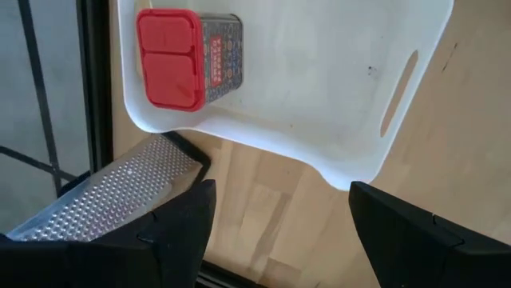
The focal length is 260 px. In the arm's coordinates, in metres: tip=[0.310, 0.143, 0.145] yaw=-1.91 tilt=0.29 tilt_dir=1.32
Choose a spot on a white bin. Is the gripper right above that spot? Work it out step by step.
White bin: at (320, 88)
Spot straight below the gripper: (314, 110)
Gap right in the picture ≈ 0.004 m
Gap up in the picture ≈ 0.022 m
Picture right, in the arm's axes = (cos(yaw), sin(yaw)) = (cos(-1.91), sin(-1.91)) = (-0.333, -0.943)
Picture up, in the arm's axes = (-sin(yaw), cos(yaw)) = (0.943, -0.333)
Move = gap right × picture right + gap up × picture up = 0.004 × (-0.333, -0.943) + 0.022 × (0.943, -0.333) = (0.019, -0.011) m
Goal = tip + move = (0.310, 0.143) + (0.019, -0.011) = (0.329, 0.132) m
Length of the move = √(0.019² + (-0.011)²) = 0.022 m
Lined up (within 0.02 m)? 0.022 ≥ 0.02, so no
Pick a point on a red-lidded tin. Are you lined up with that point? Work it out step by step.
Red-lidded tin: at (188, 58)
Spot straight below the gripper: (314, 110)
Gap right in the picture ≈ -0.076 m
Gap up in the picture ≈ 0.051 m
Picture right, in the arm's axes = (cos(yaw), sin(yaw)) = (cos(-1.91), sin(-1.91)) = (-0.333, -0.943)
Picture up, in the arm's axes = (-sin(yaw), cos(yaw)) = (0.943, -0.333)
Move = gap right × picture right + gap up × picture up = -0.076 × (-0.333, -0.943) + 0.051 × (0.943, -0.333) = (0.073, 0.055) m
Goal = tip + move = (0.310, 0.143) + (0.073, 0.055) = (0.383, 0.198) m
Length of the move = √(0.073² + 0.055²) = 0.091 m
Lined up (within 0.02 m)? 0.091 ≥ 0.02, so no
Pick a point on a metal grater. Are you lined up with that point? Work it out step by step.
Metal grater: at (104, 199)
Spot straight below the gripper: (314, 110)
Gap right in the picture ≈ -0.150 m
Gap up in the picture ≈ -0.056 m
Picture right, in the arm's axes = (cos(yaw), sin(yaw)) = (cos(-1.91), sin(-1.91)) = (-0.333, -0.943)
Picture up, in the arm's axes = (-sin(yaw), cos(yaw)) = (0.943, -0.333)
Move = gap right × picture right + gap up × picture up = -0.150 × (-0.333, -0.943) + (-0.056) × (0.943, -0.333) = (-0.003, 0.160) m
Goal = tip + move = (0.310, 0.143) + (-0.003, 0.160) = (0.307, 0.303) m
Length of the move = √((-0.003)² + 0.160²) = 0.160 m
Lined up (within 0.02 m)? 0.160 ≥ 0.02, so no
